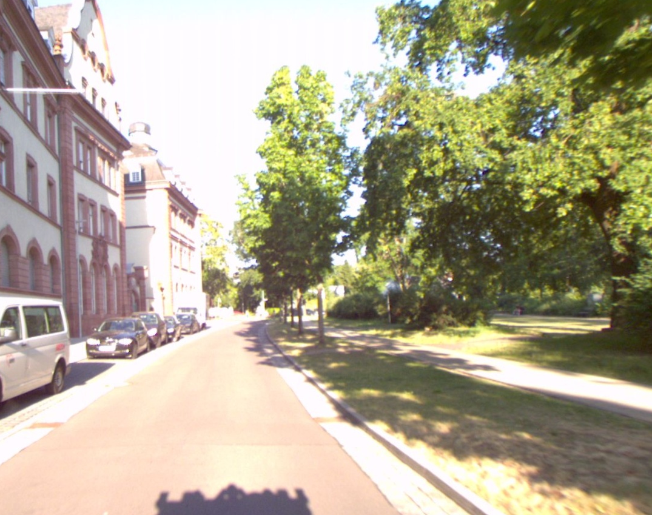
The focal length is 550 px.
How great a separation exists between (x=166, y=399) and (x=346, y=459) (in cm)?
396

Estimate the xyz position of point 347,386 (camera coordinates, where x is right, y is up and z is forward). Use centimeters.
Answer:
(46, -371, 1599)

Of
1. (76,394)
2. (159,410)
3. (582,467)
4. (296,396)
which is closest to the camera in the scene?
(582,467)

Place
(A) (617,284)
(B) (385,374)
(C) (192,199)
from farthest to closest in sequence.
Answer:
(C) (192,199) → (B) (385,374) → (A) (617,284)

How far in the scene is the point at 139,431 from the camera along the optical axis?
7.52 metres

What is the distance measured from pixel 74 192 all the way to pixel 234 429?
86.8 ft

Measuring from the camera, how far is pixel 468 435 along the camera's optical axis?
31.3 ft

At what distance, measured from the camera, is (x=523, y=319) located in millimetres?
68415

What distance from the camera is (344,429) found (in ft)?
34.6

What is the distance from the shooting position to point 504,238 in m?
20.8

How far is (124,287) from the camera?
41.1 metres

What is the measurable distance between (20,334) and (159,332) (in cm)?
1468

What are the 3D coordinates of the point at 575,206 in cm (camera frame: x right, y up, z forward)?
(489, 96, 1307)

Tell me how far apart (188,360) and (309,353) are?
11655 mm

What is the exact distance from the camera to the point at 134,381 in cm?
1303

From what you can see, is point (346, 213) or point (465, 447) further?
point (346, 213)

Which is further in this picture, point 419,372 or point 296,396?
point 419,372

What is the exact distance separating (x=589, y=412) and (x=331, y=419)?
479 cm

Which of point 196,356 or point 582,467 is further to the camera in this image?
point 196,356

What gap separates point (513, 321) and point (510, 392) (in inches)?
2668

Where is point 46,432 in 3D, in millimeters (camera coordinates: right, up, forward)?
(-4333, -2681, 7611)

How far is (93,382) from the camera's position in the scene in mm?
12883

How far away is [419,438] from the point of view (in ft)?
31.4
